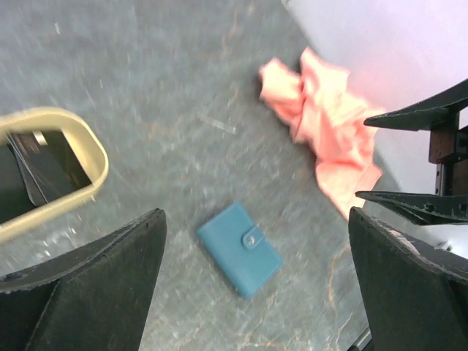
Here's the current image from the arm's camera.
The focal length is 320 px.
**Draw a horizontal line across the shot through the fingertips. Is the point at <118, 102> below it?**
Nope.

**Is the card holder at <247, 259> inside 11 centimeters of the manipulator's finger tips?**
Nope.

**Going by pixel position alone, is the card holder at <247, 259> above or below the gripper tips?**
Below.

